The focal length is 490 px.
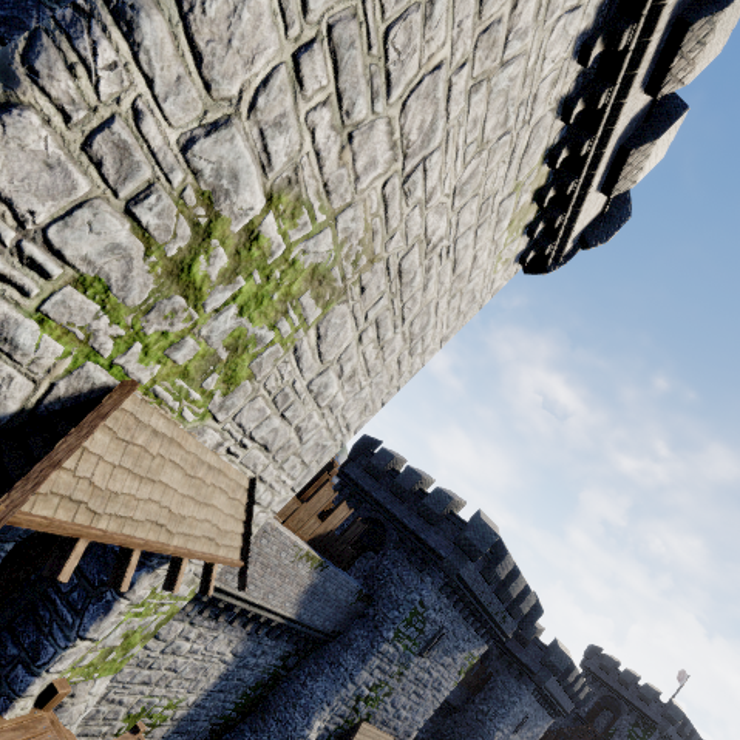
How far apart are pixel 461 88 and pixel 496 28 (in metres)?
0.70

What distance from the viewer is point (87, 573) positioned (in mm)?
7686

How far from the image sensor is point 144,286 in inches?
178

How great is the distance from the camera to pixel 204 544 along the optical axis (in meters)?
7.35

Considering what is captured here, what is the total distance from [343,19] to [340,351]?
15.5 ft

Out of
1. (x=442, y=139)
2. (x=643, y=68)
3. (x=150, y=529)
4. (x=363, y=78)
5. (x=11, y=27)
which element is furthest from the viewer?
(x=643, y=68)

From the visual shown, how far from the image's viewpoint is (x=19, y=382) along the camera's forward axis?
413 centimetres

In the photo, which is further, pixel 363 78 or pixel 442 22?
pixel 442 22

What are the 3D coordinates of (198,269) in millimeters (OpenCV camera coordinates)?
(-1689, -964, 4884)

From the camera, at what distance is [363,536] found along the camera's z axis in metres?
29.1

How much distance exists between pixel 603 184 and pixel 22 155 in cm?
1203

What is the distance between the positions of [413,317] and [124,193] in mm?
6526

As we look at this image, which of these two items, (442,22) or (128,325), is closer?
(128,325)

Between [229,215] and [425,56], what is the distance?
2760 millimetres

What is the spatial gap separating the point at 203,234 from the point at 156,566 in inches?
243

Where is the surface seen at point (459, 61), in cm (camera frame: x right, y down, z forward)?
(102, -352, 598)

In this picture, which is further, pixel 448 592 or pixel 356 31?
pixel 448 592

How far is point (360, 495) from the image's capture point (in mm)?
29369

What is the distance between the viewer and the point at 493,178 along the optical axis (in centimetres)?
859

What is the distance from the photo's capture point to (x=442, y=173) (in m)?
7.25

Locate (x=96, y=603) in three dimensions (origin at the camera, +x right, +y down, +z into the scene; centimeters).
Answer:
(-434, 371, 747)

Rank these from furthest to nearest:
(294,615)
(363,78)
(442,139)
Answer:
(294,615)
(442,139)
(363,78)

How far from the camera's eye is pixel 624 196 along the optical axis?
14.0 m
